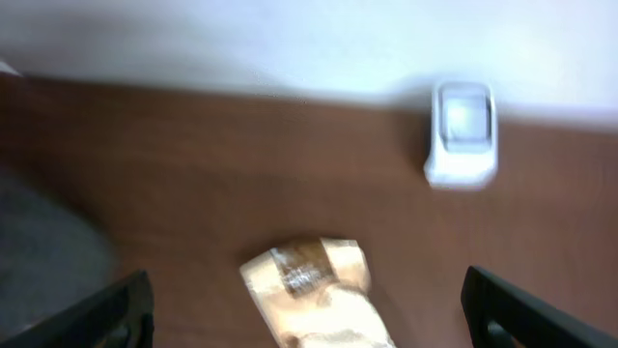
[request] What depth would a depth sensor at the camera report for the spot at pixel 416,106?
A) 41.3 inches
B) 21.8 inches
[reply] B
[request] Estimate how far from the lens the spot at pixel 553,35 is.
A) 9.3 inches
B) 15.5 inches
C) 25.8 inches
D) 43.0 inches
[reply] B
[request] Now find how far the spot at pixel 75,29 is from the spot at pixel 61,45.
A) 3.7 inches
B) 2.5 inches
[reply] B
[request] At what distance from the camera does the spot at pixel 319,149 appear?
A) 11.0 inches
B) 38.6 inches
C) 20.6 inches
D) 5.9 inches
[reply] C
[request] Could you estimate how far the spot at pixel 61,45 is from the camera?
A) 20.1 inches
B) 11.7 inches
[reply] A
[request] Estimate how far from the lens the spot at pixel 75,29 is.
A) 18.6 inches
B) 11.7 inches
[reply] A
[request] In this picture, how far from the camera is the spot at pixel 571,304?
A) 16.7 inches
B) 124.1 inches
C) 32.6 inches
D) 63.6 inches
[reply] A
